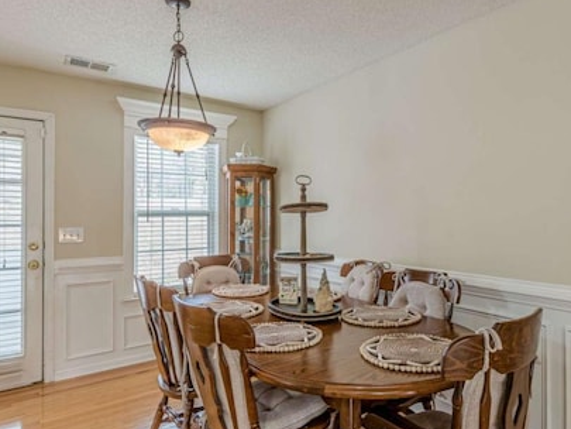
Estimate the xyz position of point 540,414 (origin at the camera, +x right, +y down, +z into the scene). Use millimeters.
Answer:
(1298, 1013, 1857)

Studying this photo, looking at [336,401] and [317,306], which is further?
[317,306]

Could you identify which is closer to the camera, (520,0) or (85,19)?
(520,0)

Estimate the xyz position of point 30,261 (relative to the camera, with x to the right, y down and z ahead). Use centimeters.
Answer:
(-200, 38, 350)

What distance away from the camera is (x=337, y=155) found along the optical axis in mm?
3395

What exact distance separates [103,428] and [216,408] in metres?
1.57

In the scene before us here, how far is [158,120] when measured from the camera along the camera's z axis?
2.31 metres

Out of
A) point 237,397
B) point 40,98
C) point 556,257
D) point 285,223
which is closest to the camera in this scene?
point 237,397

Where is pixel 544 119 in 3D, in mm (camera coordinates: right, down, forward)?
(1340, -491, 1900)

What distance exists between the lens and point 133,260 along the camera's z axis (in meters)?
3.84

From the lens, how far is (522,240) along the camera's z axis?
1988mm

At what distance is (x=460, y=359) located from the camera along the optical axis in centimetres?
101

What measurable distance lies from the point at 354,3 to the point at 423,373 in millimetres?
1932

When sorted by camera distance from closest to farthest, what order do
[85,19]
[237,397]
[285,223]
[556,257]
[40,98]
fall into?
[237,397]
[556,257]
[85,19]
[40,98]
[285,223]

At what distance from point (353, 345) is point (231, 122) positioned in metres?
3.18

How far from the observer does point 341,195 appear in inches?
132

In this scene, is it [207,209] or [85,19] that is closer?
[85,19]

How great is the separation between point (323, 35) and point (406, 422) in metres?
2.28

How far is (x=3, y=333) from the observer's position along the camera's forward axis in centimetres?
341

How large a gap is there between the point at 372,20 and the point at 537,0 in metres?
0.89

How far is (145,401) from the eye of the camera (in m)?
3.04

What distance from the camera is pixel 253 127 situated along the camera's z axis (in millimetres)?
4474

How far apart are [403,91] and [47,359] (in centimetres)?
350
